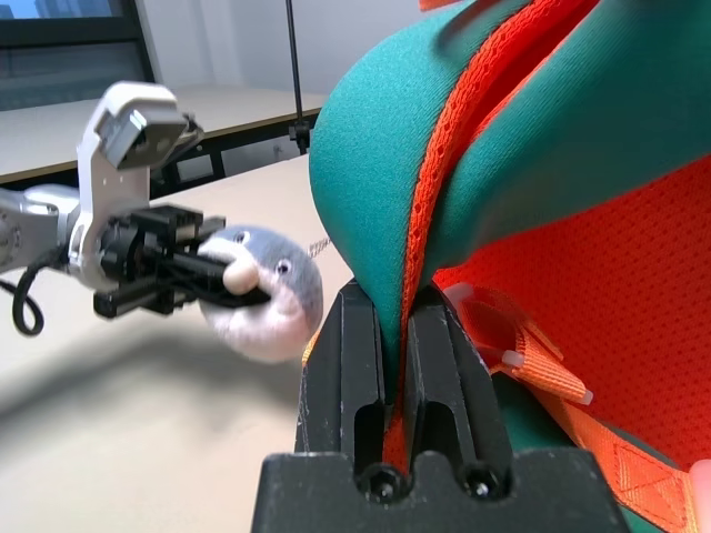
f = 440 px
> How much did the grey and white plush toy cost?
Can't tell from the photo.
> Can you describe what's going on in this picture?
A black gripper in the foreground pinches a teal and orange fabric item, while another robot arm holds a round grey and white plush toy over a pale table.
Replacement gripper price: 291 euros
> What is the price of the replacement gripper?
The replacement gripper costs 291 euros.
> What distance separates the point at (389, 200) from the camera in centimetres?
9.3 centimetres
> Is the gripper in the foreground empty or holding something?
It is holding the edge of a teal and orange fabric item.
